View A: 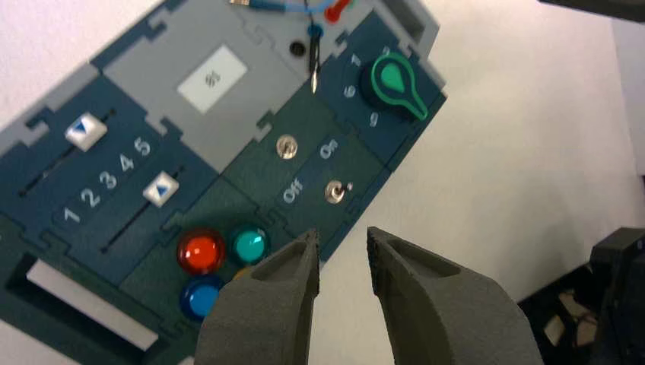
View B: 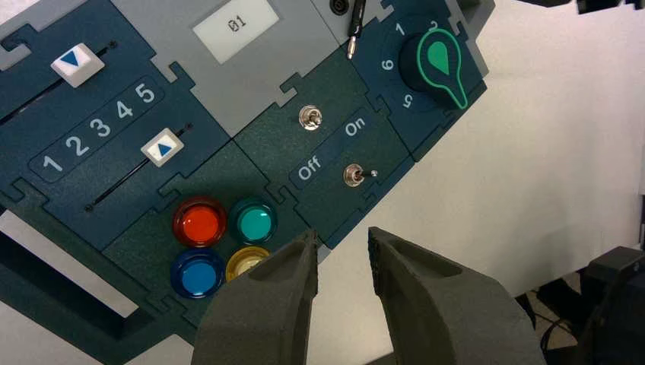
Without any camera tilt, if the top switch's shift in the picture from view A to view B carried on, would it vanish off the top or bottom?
Top.
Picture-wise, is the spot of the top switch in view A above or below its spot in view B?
Below.
